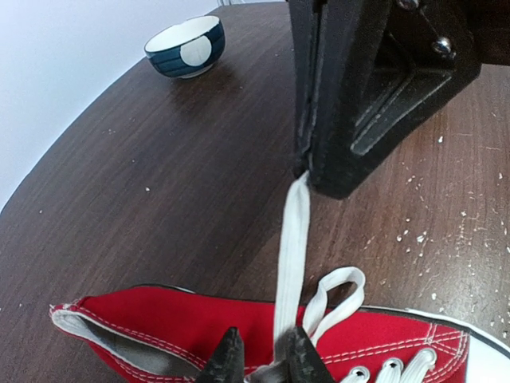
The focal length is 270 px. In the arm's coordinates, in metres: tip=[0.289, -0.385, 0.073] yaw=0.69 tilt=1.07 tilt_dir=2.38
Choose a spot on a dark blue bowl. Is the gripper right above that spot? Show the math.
Dark blue bowl: pixel (185, 46)
Spot straight below the gripper: (275, 344)
Error right in the image: about -0.096 m
Error up in the image: about 0.300 m
Image right, in the arm's axes = (cos(yaw), sin(yaw)) = (cos(0.69), sin(0.69)) = (0.771, 0.637)
Image up, in the arm's axes = (-sin(yaw), cos(yaw)) = (-0.637, 0.771)
Move = error right * image right + error up * image up = -0.096 * (0.771, 0.637) + 0.300 * (-0.637, 0.771) = (-0.265, 0.170) m
Target = tip + move = (0.289, -0.385) + (-0.265, 0.170) = (0.024, -0.215) m
Distance to move = sqrt((-0.265)^2 + 0.170^2) = 0.315 m
Lined up (within 0.02 m)? 0.315 >= 0.02, so no
